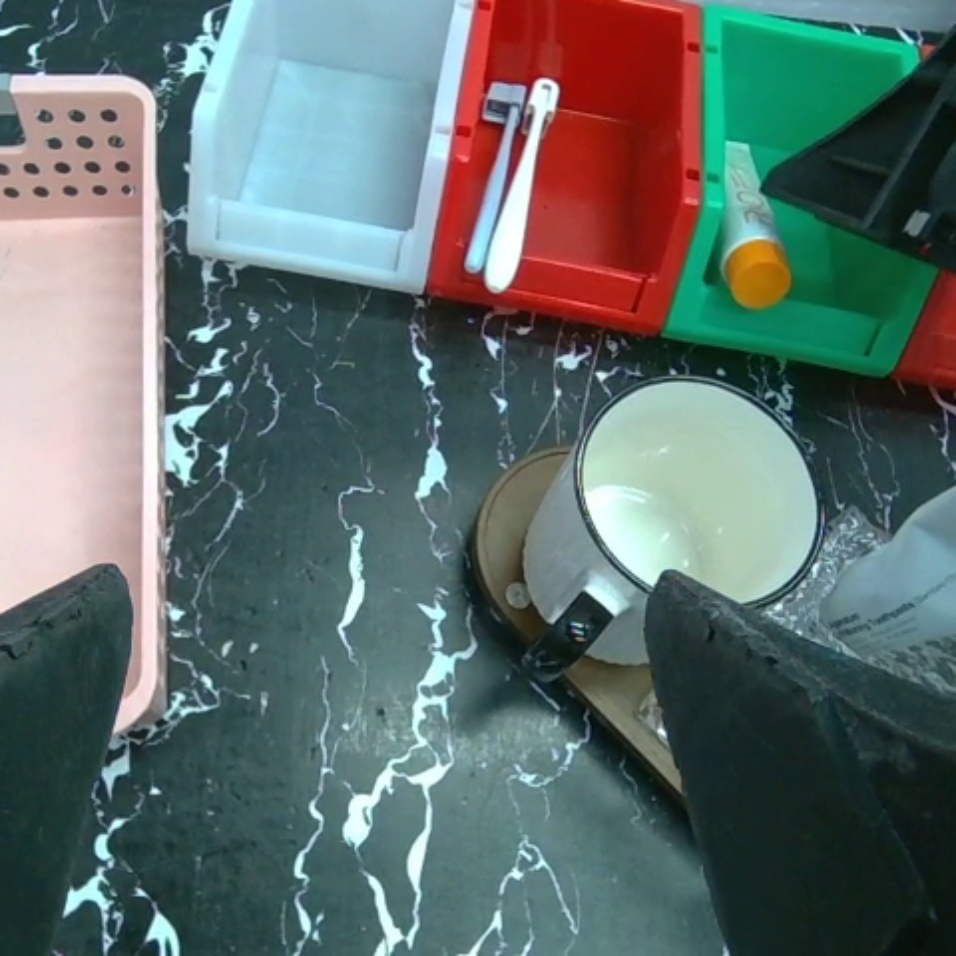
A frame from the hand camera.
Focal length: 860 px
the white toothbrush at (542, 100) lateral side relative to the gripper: Right.
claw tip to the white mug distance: 7.3 inches.
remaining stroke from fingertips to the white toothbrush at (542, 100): 15.8 inches.
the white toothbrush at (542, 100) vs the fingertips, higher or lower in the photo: Higher.
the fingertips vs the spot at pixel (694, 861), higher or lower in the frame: Higher.
